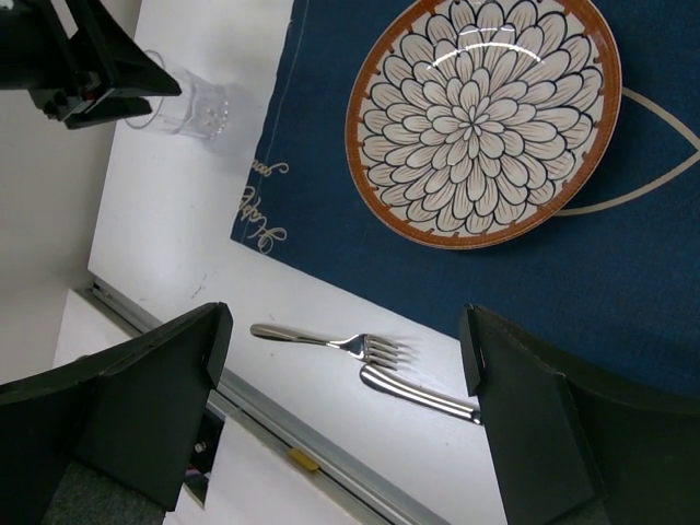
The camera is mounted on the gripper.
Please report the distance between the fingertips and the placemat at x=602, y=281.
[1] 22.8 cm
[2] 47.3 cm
[1]

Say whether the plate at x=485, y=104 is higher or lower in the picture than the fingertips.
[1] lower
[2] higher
[2]

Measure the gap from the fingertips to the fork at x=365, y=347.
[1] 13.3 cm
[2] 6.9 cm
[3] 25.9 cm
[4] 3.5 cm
[3]

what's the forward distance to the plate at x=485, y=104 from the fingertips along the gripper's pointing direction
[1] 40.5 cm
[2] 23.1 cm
[2]

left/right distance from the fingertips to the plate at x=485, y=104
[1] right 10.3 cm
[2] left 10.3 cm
[1]

